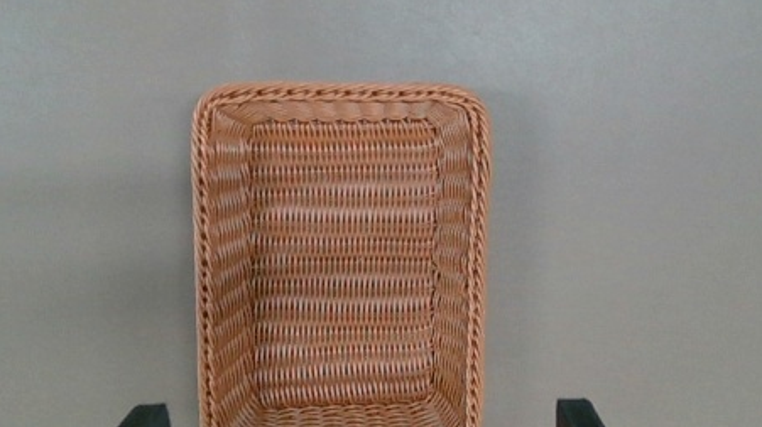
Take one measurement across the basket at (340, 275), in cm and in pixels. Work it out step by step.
Physical size ≈ 24.2 cm
Edges: (196, 278), (484, 278)
Apparent size = 484 - 196 = 288 px
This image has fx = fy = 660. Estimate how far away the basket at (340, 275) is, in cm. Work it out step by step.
Distance = focal length * physical size / apparent size = 660 * 24.2 / 288 = 55.5 cm
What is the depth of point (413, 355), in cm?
62.1
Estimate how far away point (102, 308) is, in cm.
60.7
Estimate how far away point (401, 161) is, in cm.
59.5
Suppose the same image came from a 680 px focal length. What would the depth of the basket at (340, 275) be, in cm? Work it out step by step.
Distance = focal length * physical size / apparent size = 680 * 24.2 / 288 = 57.1 cm
